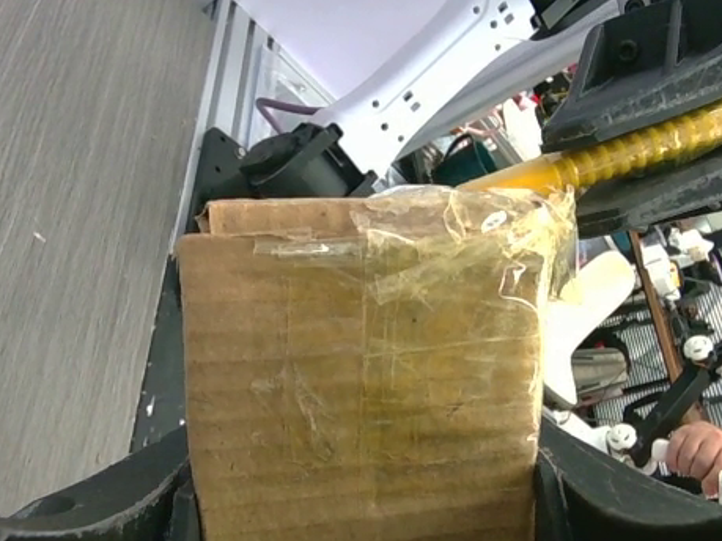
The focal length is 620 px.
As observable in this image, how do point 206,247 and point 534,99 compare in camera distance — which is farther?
point 534,99

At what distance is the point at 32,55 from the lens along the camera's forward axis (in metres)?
0.48

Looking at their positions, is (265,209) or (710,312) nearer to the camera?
(265,209)

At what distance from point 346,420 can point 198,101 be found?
578 mm

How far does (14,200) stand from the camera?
420 mm

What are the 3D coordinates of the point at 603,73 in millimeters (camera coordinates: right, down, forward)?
(68, -56, 174)

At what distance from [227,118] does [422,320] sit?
0.59 m

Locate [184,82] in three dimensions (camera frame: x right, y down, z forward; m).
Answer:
(-0.169, -0.180, 0.610)

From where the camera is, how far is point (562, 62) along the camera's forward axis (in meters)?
0.76

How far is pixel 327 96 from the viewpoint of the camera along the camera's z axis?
32.99 inches

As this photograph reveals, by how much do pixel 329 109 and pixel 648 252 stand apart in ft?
8.71

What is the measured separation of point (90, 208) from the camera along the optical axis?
466mm

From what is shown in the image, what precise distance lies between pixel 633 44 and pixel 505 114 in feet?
4.16

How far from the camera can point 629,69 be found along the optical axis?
17.8 centimetres

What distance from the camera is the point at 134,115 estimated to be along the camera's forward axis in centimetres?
53.9

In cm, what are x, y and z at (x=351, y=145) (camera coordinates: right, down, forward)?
(-0.7, -9.4, 47.6)

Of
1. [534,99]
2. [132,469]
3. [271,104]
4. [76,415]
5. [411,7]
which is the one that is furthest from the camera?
[534,99]

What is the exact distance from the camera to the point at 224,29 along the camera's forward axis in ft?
2.29

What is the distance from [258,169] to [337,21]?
0.36m

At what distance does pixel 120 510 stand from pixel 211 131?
1.850 feet

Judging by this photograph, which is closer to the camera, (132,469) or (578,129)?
(132,469)

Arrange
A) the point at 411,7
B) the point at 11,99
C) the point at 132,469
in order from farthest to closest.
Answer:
the point at 411,7
the point at 11,99
the point at 132,469

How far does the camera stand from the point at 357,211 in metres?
0.10
